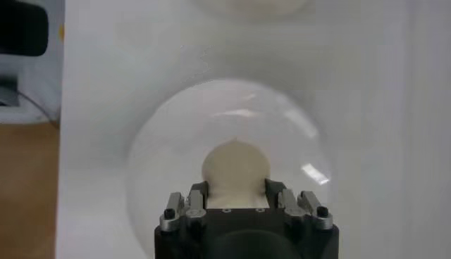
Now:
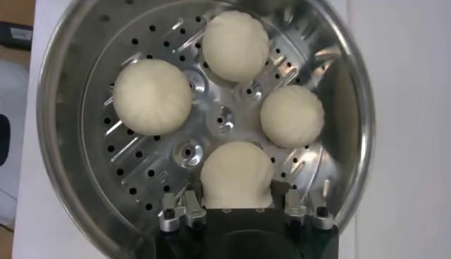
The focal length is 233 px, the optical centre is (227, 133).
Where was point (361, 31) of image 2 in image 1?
out of view
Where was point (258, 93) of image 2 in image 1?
out of view
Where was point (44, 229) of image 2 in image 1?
[92, 11]
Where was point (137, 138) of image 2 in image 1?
out of view
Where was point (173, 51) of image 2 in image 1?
out of view
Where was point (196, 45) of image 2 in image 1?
out of view
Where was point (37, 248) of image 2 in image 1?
[86, 28]
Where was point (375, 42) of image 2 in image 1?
out of view
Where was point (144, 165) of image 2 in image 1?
out of view
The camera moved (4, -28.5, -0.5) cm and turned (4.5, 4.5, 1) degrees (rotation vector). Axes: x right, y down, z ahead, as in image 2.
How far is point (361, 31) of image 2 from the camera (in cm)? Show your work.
Same point in image 1: out of view, so can't triangulate
Depth ≈ 50.6 cm
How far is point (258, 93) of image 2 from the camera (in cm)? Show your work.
Same point in image 1: out of view, so can't triangulate
Depth ≈ 28.0 cm
